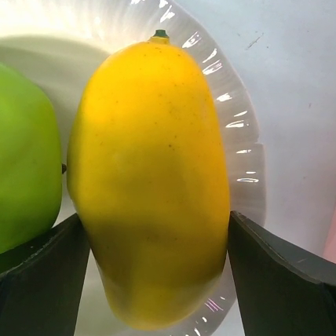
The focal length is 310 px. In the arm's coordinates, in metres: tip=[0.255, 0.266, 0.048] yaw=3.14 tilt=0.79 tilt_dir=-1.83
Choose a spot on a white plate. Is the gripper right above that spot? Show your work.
White plate: pixel (239, 134)
Where the gripper would land: (156, 213)
Gap right in the picture ≈ 0.059 m
Gap up in the picture ≈ 0.038 m
Picture right, in the arm's axes = (cos(yaw), sin(yaw)) = (cos(3.14), sin(3.14)) = (-1.000, 0.002)
Picture up, in the arm's axes = (-sin(yaw), cos(yaw)) = (-0.002, -1.000)
Move = gap right * picture right + gap up * picture up = 0.059 * (-1.000, 0.002) + 0.038 * (-0.002, -1.000) = (-0.059, -0.038) m
Target = tip + move = (0.255, 0.266) + (-0.059, -0.038) = (0.196, 0.228) m
Distance to move = sqrt((-0.059)^2 + (-0.038)^2) = 0.070 m
Lined up (within 0.02 m)? 0.070 >= 0.02, so no
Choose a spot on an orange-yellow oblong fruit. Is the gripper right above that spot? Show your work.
Orange-yellow oblong fruit: pixel (150, 165)
Where the gripper would land: (156, 213)
Gap right in the picture ≈ -0.011 m
Gap up in the picture ≈ 0.027 m
Picture right, in the arm's axes = (cos(yaw), sin(yaw)) = (cos(3.14), sin(3.14)) = (-1.000, 0.002)
Picture up, in the arm's axes = (-sin(yaw), cos(yaw)) = (-0.002, -1.000)
Move = gap right * picture right + gap up * picture up = -0.011 * (-1.000, 0.002) + 0.027 * (-0.002, -1.000) = (0.011, -0.027) m
Target = tip + move = (0.255, 0.266) + (0.011, -0.027) = (0.266, 0.239) m
Distance to move = sqrt(0.011^2 + (-0.027)^2) = 0.029 m
Lined up (within 0.02 m)? 0.029 >= 0.02, so no
